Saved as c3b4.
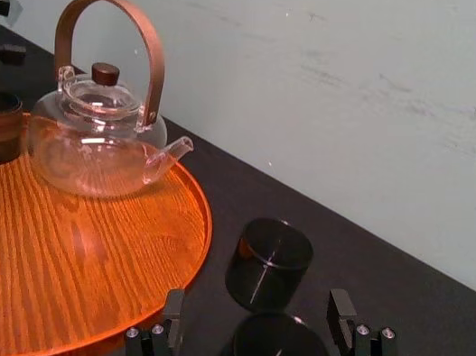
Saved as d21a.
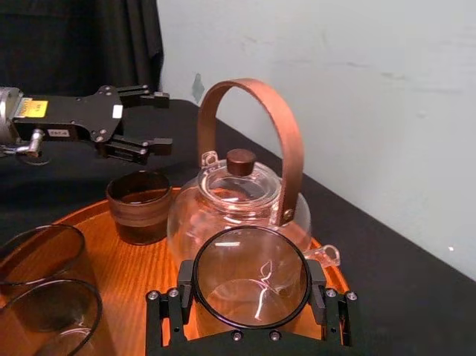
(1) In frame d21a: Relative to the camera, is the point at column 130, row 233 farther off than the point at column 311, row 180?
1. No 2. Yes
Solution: 1. No
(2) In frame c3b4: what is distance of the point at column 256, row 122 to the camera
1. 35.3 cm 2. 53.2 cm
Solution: 2. 53.2 cm
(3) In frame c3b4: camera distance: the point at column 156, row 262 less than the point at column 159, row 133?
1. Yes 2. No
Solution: 1. Yes
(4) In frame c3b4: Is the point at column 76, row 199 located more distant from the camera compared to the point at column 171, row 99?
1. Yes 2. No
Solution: 2. No
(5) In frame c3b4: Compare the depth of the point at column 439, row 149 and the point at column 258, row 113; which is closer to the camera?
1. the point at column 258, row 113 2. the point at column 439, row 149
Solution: 2. the point at column 439, row 149
